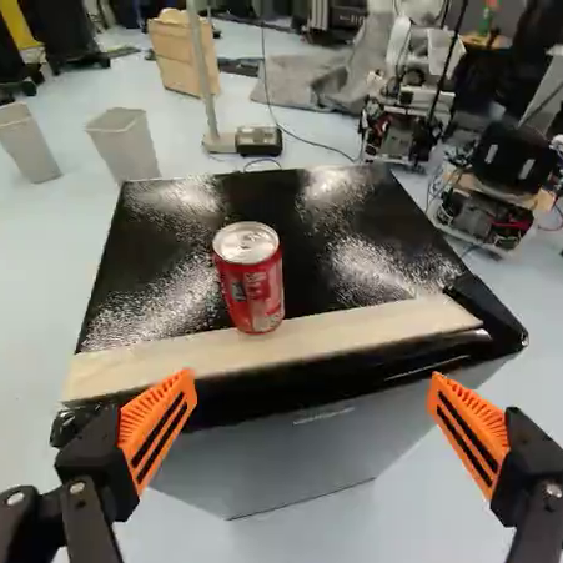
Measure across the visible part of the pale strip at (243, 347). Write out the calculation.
Physical span ~ 42.3 cm
Edges: (69, 378), (465, 309)
Apparent span = sqrt((465 - 69)**2 + (378 - 309)**2) = 402 px
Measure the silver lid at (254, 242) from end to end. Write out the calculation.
Physical span ~ 5.5 cm
Edges: (214, 242), (279, 242)
Apparent span = 279 - 214 = 65 px
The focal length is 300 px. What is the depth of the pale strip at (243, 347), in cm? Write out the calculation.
Depth = focal length * physical span / apparent span = 300 * 42.3 / 402 = 31.6 cm
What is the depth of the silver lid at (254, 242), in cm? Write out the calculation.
Depth = focal length * physical span / apparent span = 300 * 5.5 / 65 = 25.4 cm
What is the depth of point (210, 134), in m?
2.292
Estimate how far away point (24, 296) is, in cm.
133.8
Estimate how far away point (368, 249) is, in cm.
42.0
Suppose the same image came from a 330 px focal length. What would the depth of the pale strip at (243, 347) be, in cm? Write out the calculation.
Depth = focal length * physical span / apparent span = 330 * 42.3 / 402 = 34.7 cm
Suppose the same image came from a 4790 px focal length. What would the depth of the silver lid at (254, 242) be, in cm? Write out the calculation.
Depth = focal length * physical span / apparent span = 4790 * 5.5 / 65 = 405.3 cm
